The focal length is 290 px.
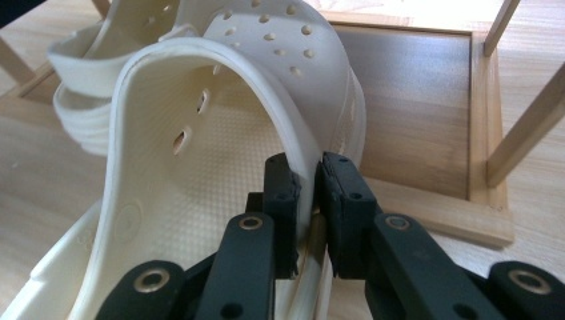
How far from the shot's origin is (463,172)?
0.636 feet

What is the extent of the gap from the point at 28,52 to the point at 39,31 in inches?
2.08

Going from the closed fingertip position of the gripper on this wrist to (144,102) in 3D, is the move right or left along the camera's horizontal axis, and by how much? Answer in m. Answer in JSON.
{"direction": "left", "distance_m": 0.071}

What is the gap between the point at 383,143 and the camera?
8.52 inches

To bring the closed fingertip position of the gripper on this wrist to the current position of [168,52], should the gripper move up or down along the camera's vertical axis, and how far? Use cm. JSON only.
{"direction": "up", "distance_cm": 4.6}

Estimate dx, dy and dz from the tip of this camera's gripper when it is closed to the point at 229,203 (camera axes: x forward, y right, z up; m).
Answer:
(0.066, -0.041, -0.020)

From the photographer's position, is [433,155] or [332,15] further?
[332,15]

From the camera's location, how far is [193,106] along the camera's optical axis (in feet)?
0.602

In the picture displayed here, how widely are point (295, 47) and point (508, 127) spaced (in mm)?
177

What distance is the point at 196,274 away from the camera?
6.0 centimetres

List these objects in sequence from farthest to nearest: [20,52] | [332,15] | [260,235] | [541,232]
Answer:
[20,52]
[332,15]
[541,232]
[260,235]

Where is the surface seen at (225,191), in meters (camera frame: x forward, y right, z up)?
(0.182, -0.035, -0.020)

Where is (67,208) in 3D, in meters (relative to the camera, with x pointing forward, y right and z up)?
(0.222, -0.166, -0.038)

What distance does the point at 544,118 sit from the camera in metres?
0.136

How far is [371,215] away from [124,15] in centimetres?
26.7

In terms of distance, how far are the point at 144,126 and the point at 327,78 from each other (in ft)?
0.304

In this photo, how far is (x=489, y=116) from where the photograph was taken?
8.44 inches

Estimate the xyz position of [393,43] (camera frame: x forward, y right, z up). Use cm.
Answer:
(28.5, 11.0, 11.5)

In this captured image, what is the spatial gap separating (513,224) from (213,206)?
0.182m

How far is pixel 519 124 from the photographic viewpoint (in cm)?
15.8

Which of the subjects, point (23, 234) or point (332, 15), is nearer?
point (23, 234)

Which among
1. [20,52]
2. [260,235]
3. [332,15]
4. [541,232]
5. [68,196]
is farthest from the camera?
[20,52]

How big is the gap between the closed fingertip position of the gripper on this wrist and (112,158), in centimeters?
8.3

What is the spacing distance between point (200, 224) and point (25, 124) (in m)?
0.249

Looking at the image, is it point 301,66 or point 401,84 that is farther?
point 401,84

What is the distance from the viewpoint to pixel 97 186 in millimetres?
231

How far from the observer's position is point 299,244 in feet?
0.282
